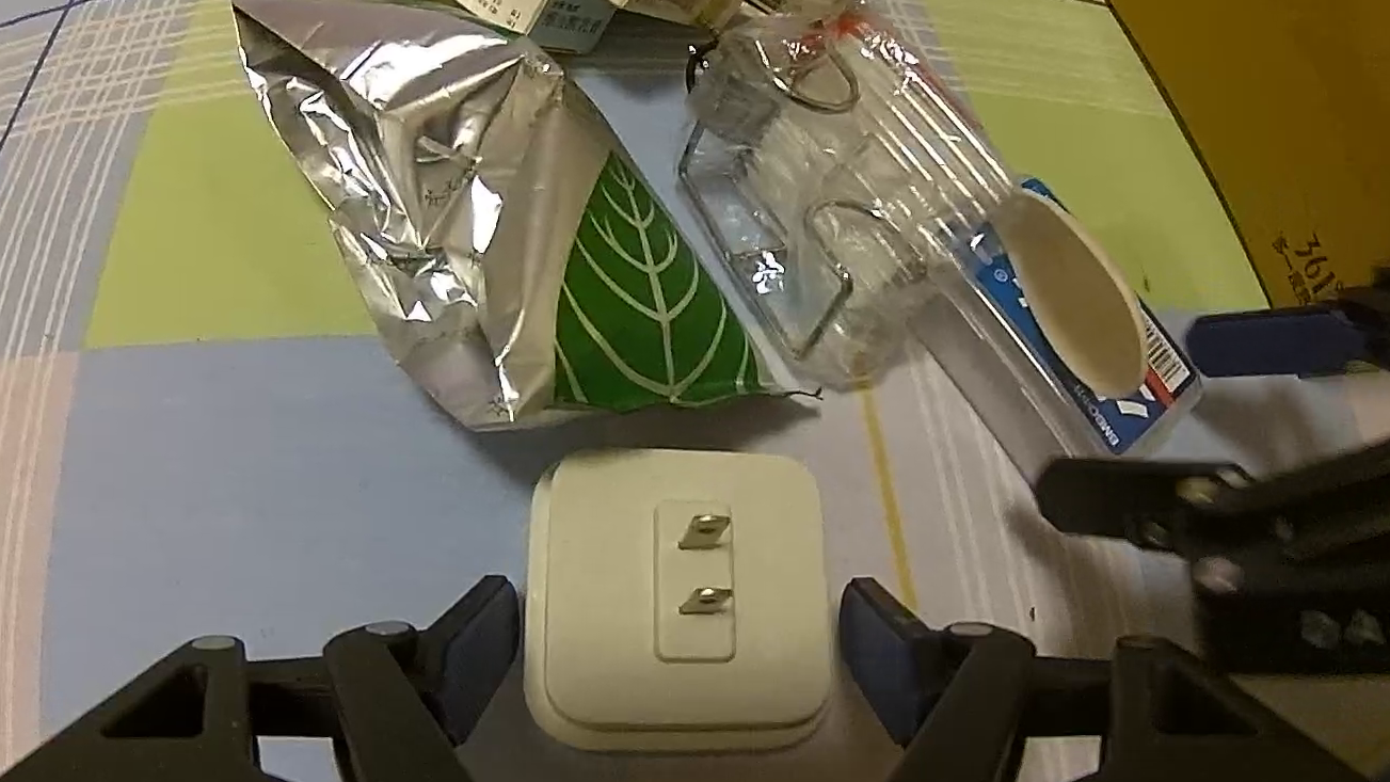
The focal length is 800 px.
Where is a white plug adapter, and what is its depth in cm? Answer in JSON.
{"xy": [675, 594], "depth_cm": 13.9}
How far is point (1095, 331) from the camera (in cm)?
17.0
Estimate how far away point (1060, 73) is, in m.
0.288
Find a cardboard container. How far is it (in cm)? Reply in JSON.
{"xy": [1333, 171], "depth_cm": 21.4}
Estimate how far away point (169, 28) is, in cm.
23.0
